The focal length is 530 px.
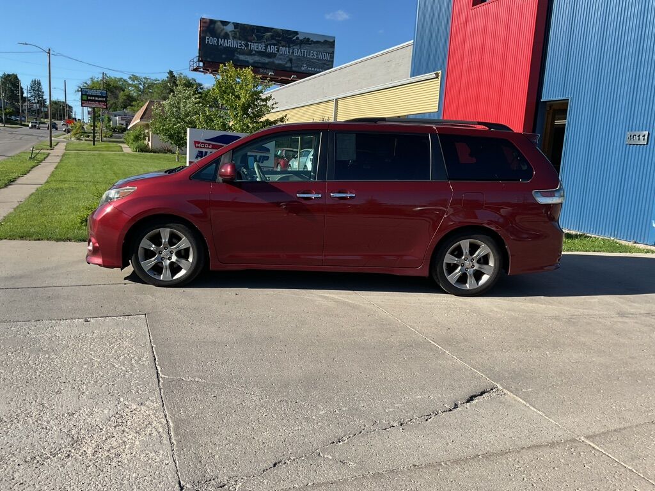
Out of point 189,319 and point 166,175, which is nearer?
point 189,319

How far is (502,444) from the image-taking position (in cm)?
306

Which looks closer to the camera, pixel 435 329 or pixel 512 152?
pixel 435 329

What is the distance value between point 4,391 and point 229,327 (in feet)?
5.96

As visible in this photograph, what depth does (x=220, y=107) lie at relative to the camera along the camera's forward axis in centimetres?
1471

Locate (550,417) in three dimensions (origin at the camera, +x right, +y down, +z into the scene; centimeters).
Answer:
(143, 110, 340)

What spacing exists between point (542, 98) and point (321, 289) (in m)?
9.25

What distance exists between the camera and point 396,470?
9.04 feet

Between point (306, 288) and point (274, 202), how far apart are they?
1.11 meters

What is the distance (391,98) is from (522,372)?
15721 millimetres

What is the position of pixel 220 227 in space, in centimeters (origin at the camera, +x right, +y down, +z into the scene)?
(-115, -19, 568)

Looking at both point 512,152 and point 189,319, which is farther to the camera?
point 512,152

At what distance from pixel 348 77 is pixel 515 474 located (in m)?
22.3

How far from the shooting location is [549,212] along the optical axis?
6008mm

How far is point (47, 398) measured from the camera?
3.28 metres

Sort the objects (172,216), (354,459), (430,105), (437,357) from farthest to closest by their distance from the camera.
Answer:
(430,105)
(172,216)
(437,357)
(354,459)

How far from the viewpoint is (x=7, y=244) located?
25.2ft

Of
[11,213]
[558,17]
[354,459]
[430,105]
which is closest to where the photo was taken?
[354,459]

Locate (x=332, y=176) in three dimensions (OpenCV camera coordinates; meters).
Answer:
(0.06, -0.76, 5.80)

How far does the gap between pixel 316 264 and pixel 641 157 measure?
27.0ft

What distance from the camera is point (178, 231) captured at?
5.69 m

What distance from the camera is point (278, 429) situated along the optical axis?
3078 mm

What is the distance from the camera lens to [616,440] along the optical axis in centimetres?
315
